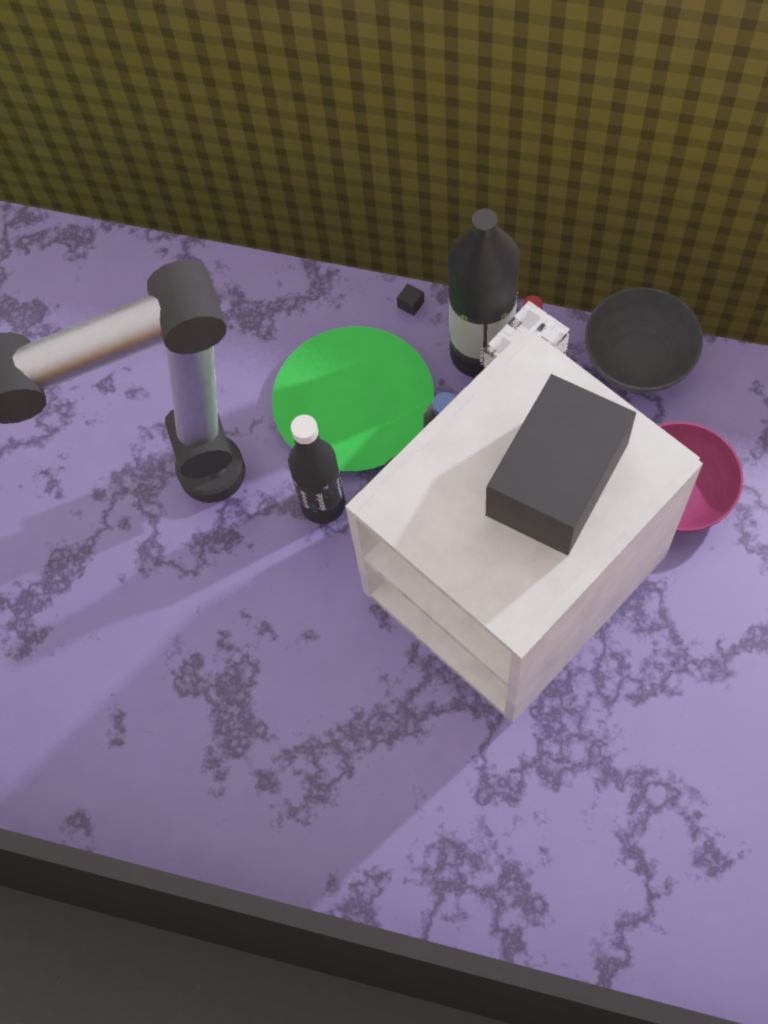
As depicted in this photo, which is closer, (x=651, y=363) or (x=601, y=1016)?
(x=601, y=1016)

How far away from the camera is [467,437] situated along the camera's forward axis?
1474mm

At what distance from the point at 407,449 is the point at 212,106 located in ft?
2.989

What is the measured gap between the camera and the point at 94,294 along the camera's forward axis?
1.911 meters

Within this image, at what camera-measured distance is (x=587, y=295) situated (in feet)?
7.663

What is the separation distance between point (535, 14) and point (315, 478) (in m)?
0.692

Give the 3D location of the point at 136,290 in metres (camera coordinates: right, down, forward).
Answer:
(-0.357, -0.319, 1.910)

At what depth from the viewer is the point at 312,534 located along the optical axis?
68.85 inches

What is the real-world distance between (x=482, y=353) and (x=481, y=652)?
0.443 m

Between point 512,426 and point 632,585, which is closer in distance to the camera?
point 512,426

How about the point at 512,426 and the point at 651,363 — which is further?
the point at 651,363

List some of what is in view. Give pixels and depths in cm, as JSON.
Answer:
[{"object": "cube", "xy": [410, 299], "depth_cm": 184.6}, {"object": "plate", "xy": [355, 394], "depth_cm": 182.1}]

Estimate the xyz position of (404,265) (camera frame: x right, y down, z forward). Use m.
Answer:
(0.037, -0.446, 2.397)

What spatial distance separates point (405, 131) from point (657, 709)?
3.203ft

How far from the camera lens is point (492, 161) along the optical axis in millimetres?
2059

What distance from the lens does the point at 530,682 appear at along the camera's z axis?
1529 millimetres

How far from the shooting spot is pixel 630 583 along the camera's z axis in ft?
5.334

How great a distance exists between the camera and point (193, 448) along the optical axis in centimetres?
165.2
